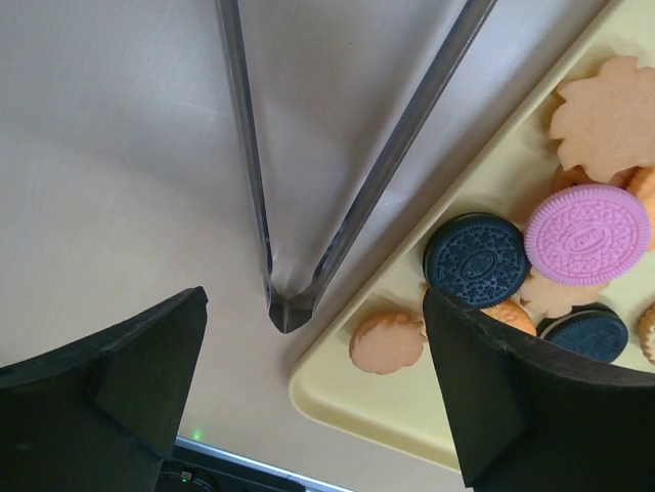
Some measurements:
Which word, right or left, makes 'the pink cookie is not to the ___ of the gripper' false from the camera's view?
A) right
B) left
A) right
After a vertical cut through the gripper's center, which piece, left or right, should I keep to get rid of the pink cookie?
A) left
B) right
A) left
